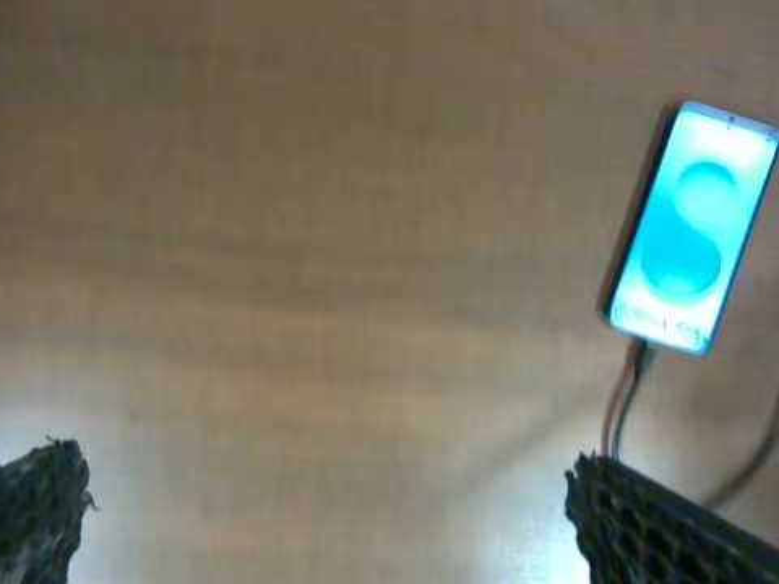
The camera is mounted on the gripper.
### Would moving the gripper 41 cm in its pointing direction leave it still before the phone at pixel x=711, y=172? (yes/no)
No.

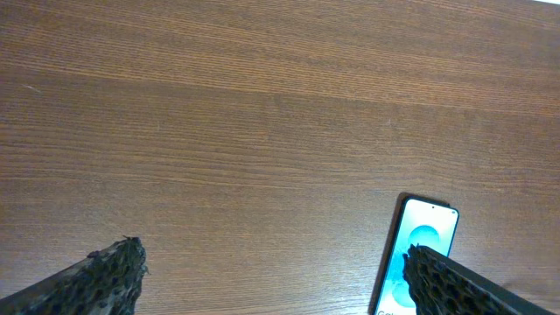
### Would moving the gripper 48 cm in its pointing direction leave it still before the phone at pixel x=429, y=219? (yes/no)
No.

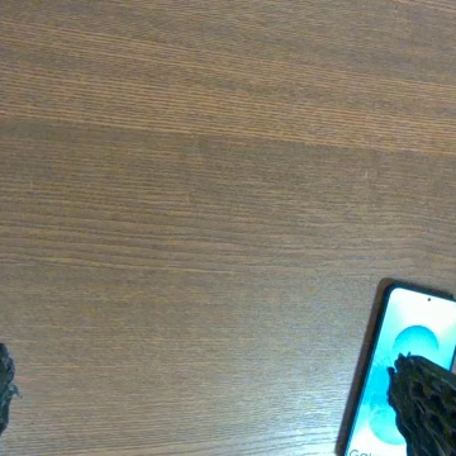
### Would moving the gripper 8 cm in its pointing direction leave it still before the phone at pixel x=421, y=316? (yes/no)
Yes.

